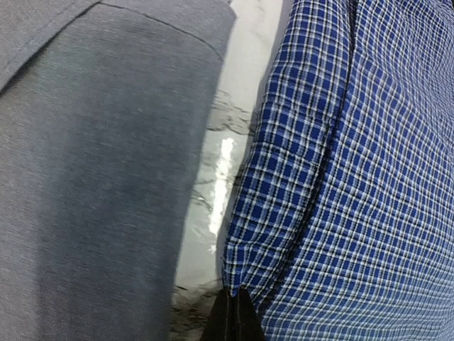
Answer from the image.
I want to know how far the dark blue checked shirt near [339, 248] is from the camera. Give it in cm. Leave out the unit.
10.6
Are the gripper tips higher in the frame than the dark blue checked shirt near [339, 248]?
no
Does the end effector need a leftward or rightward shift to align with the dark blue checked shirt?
right
